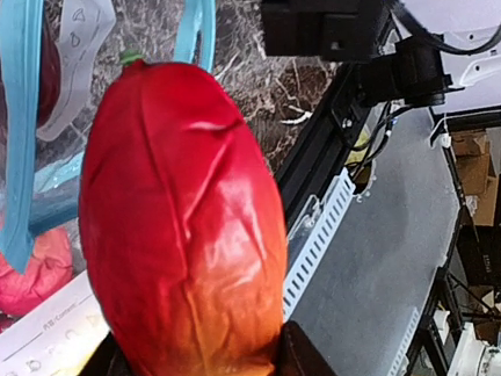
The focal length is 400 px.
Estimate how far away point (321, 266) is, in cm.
43.4
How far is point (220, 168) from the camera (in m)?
0.071
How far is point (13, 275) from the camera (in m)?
0.183
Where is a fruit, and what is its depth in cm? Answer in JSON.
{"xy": [184, 246], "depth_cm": 6.7}
